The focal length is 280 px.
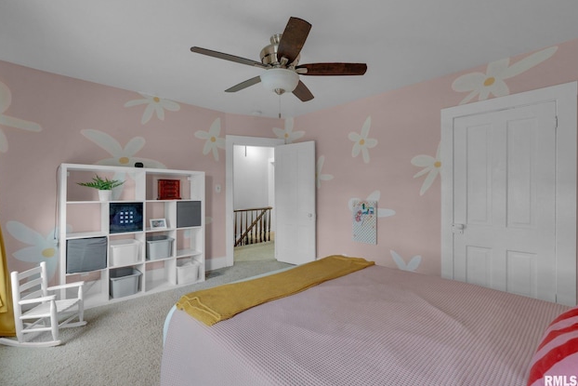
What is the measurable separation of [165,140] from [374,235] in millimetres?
2985

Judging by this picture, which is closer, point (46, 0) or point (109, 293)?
point (46, 0)

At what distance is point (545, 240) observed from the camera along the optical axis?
7.81ft

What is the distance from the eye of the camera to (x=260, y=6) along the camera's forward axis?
1872 mm

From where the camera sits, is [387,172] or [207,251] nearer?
[387,172]

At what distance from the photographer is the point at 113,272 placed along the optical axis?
10.7 feet

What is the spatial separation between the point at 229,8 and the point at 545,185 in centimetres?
286

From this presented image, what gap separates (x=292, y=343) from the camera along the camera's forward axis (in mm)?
1217

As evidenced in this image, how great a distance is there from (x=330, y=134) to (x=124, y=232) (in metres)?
2.91

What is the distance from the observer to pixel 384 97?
11.4 feet

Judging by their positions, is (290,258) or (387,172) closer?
(387,172)

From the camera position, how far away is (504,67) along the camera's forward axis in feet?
8.46

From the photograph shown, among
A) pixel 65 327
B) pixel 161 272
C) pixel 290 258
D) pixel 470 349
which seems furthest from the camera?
pixel 290 258

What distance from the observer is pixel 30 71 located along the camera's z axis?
2777 mm

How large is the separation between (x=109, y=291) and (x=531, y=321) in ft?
11.8

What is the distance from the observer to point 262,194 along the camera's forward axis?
831cm

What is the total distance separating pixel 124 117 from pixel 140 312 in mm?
2211

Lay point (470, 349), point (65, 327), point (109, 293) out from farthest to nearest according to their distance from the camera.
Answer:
point (109, 293) > point (65, 327) > point (470, 349)

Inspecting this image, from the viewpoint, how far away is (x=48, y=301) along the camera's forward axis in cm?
236

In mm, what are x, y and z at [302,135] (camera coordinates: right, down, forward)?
(217, -925, 4522)

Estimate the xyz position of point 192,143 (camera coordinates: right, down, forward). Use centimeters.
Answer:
(-135, -69, 398)

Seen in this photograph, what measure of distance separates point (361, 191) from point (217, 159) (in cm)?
214

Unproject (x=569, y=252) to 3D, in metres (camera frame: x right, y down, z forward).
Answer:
(2.27, 0.48, 2.26)
